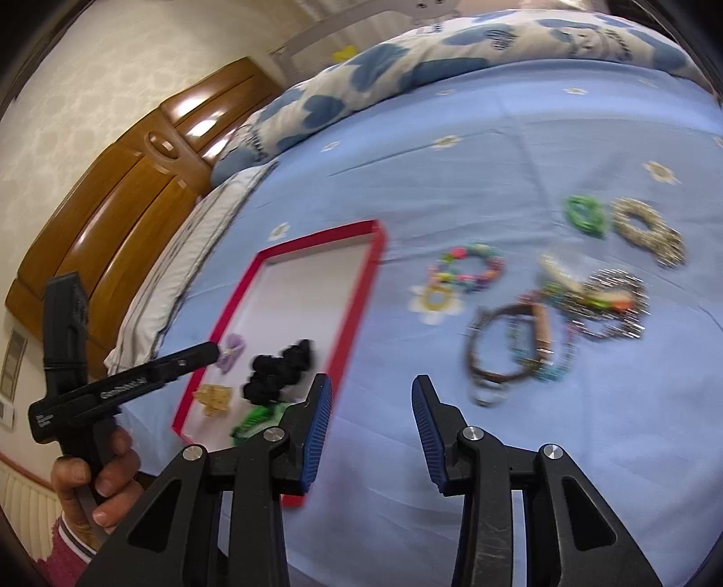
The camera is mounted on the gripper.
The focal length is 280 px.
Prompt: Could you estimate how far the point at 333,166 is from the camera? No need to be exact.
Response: The distance from the camera to the point at 333,166 is 0.51 m.

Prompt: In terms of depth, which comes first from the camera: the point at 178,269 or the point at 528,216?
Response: When the point at 178,269 and the point at 528,216 are compared by distance to the camera, the closer is the point at 528,216.

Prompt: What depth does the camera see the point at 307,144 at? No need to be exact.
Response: The camera is separated from the point at 307,144 by 0.73 m.

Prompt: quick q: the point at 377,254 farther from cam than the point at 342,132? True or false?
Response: False.

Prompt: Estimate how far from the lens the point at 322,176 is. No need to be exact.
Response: By my estimate, the point at 322,176 is 0.51 m from the camera.

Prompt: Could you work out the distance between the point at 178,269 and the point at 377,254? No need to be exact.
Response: The 3D distance between the point at 178,269 and the point at 377,254 comes to 0.55 m.

